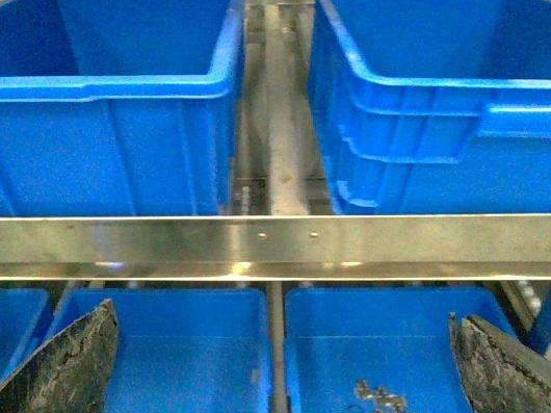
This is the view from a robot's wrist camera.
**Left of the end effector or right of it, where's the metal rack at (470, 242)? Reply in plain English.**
Right, I think.

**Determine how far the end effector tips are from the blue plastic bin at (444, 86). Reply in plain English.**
That's about 33.9 cm.

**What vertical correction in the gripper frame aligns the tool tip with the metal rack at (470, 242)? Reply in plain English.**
You'd move 14.4 cm down.

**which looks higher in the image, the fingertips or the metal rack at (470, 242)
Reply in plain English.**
In the image, the metal rack at (470, 242) appears higher than the fingertips.

